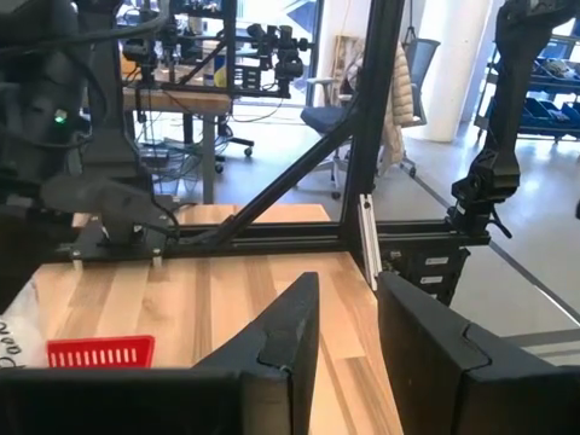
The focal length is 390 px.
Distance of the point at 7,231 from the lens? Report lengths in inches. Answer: about 9.6 inches
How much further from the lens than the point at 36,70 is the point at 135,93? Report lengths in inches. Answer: about 58.6 inches
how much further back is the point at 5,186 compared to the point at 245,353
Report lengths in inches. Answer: about 7.0 inches
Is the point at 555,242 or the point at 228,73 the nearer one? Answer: the point at 228,73
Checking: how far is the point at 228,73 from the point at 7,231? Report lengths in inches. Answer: about 70.7 inches
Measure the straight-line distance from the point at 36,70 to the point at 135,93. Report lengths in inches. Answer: about 64.3 inches
